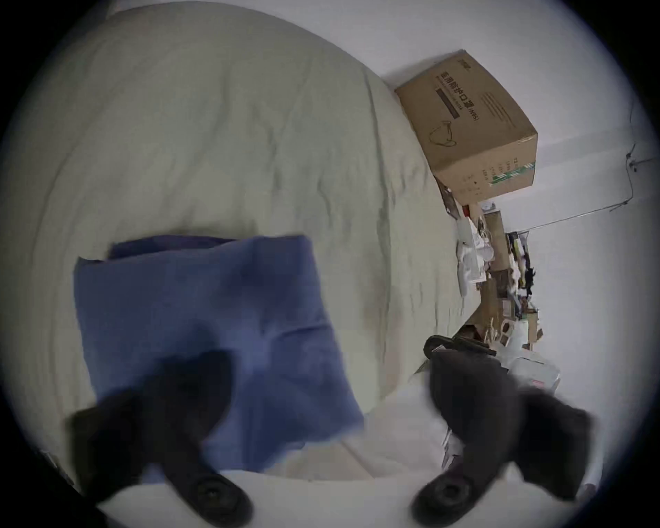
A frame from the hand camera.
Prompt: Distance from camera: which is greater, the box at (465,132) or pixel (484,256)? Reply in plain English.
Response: I think pixel (484,256).

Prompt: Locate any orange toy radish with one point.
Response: I can't tell, because I don't see any orange toy radish.

